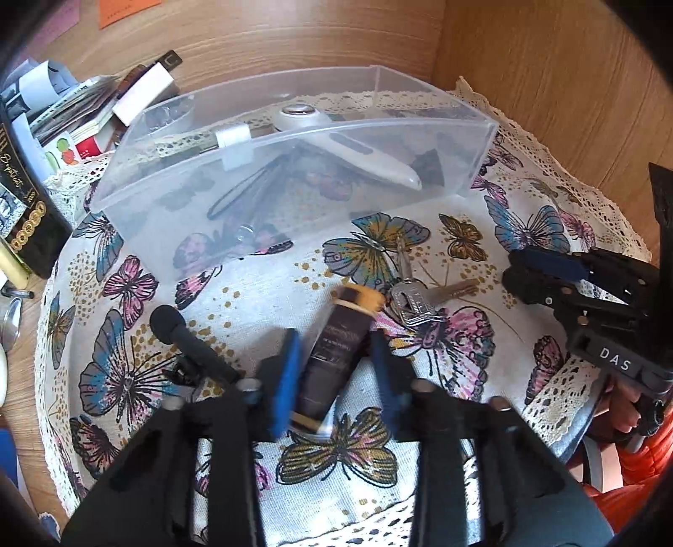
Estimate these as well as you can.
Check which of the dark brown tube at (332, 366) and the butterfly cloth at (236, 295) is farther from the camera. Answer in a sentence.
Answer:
The butterfly cloth is further away.
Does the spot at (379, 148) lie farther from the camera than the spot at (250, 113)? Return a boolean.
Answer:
false
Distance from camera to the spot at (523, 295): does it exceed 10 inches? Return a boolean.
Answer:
false
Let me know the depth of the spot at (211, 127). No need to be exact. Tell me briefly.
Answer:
Depth: 9 inches.
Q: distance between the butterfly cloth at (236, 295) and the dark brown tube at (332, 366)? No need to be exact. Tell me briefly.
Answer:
Around 3 inches.
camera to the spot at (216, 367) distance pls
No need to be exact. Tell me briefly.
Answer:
Close to 4 inches.
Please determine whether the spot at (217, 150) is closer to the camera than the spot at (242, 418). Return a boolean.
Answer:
false
